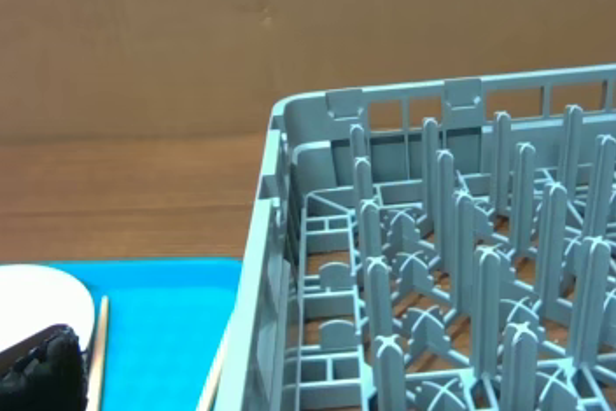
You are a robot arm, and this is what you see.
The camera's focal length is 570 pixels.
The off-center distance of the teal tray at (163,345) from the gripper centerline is 12 centimeters to the left.
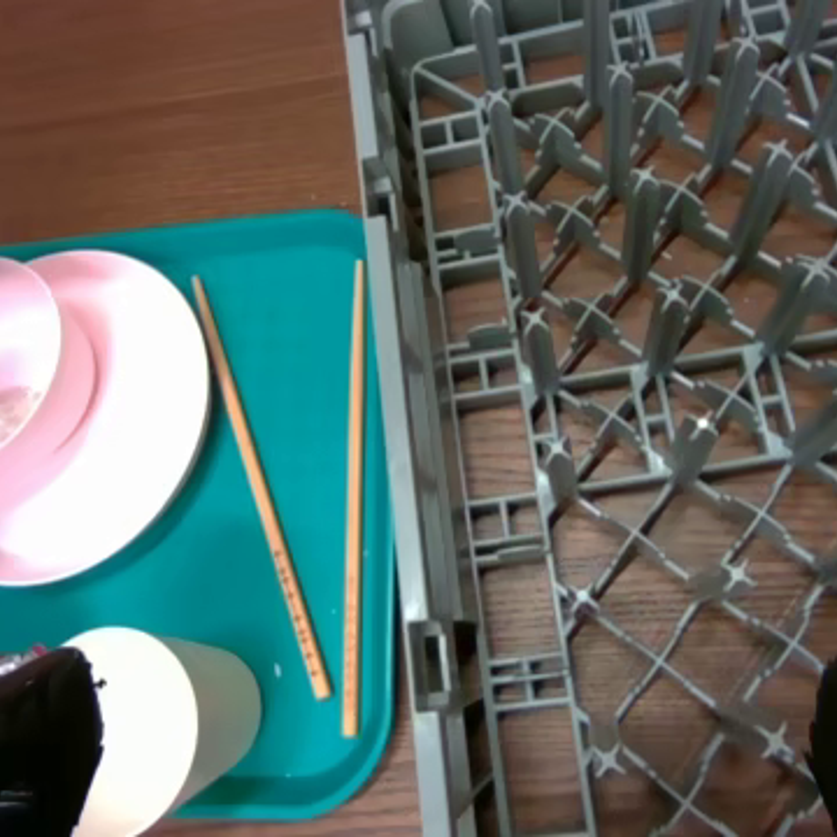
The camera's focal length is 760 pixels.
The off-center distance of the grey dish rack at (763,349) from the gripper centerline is 14 centimeters to the right.
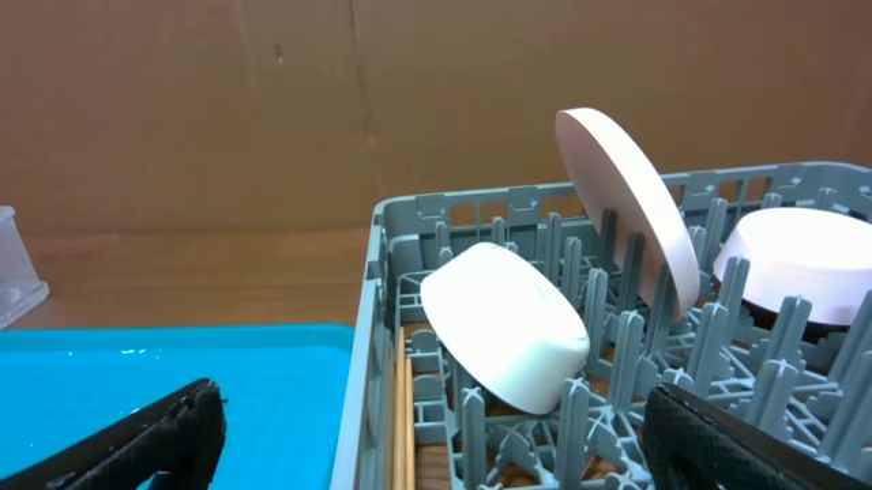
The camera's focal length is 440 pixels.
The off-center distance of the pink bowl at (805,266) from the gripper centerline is 26 centimeters to the right.
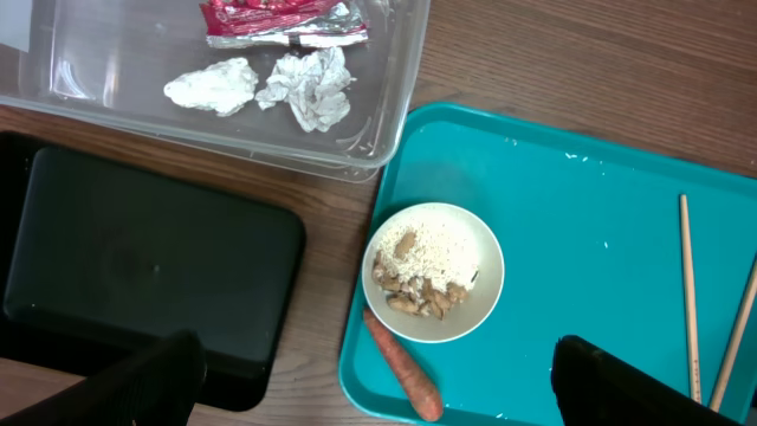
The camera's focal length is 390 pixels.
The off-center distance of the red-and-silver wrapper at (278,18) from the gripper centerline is 8 centimeters to the left.
